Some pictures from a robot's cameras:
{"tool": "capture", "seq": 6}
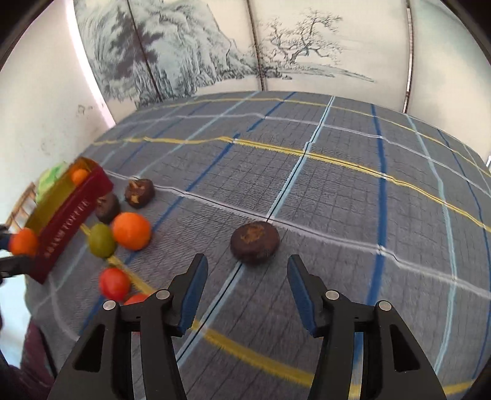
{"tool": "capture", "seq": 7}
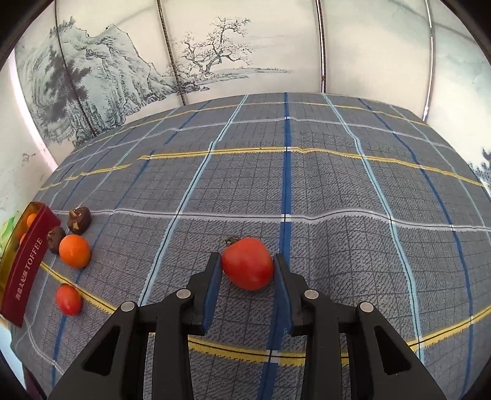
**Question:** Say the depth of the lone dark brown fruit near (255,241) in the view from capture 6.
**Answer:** Roughly 0.133 m.

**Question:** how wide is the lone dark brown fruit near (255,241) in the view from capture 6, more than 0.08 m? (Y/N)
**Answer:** N

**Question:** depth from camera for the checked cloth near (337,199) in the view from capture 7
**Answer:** Close to 0.165 m.

